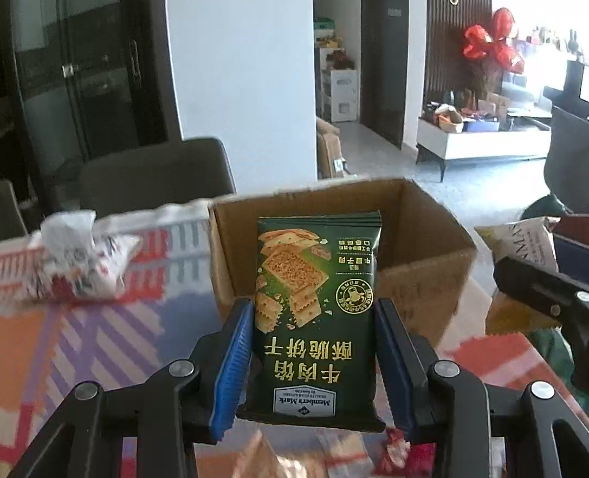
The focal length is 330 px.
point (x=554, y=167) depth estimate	1.125 m.
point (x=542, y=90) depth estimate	2.413 m.
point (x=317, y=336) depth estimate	0.110 m.
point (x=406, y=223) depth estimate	0.393 m.
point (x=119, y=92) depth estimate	1.213 m.
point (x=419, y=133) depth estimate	2.342 m.
